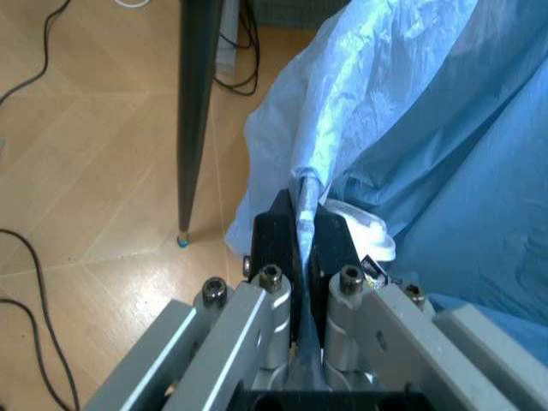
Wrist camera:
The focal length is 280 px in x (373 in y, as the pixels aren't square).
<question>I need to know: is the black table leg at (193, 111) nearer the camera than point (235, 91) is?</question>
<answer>Yes</answer>
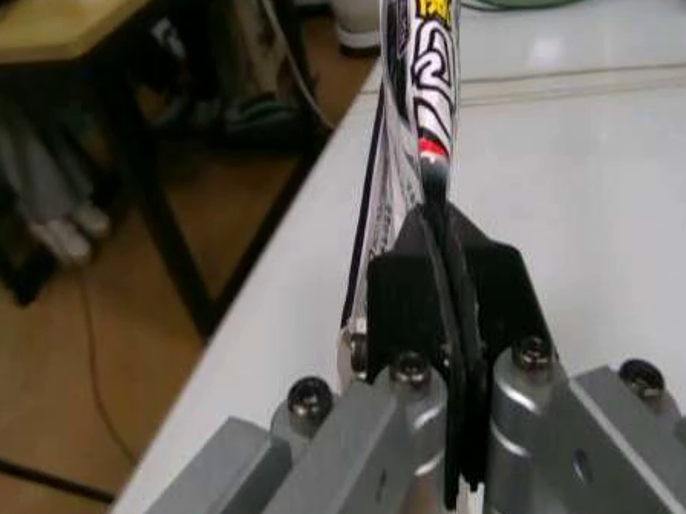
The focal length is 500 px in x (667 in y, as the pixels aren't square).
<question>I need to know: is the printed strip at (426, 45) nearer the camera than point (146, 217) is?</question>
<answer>Yes</answer>
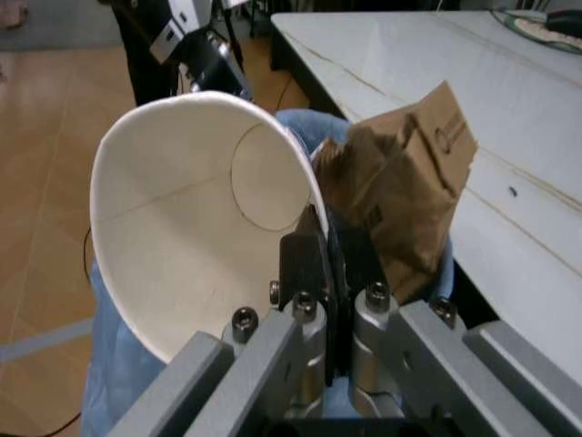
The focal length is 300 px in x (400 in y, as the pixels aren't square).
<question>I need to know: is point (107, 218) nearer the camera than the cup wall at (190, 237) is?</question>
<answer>Yes</answer>
